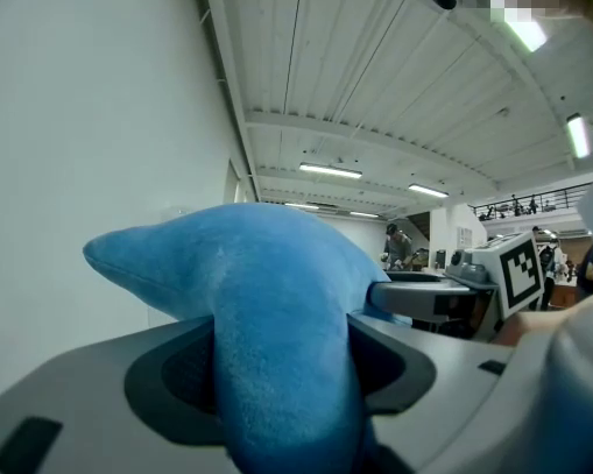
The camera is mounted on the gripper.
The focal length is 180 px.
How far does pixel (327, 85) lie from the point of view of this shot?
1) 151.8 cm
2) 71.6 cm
1)

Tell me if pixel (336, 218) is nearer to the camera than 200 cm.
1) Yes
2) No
2)

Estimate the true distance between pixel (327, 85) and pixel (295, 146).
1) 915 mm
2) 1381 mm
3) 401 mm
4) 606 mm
2)

